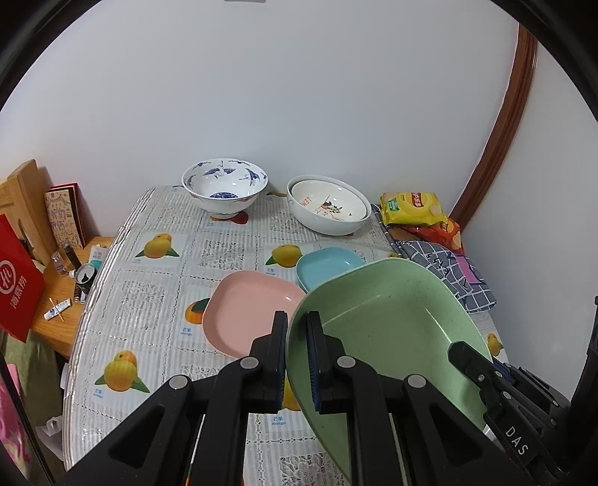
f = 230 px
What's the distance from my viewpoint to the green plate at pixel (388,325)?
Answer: 152 mm
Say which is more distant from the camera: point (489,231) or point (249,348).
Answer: Point (489,231)
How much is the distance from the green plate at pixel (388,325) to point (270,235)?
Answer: 343 mm
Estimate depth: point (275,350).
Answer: 88 mm
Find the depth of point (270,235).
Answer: 460 mm
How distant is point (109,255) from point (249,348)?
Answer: 319 mm
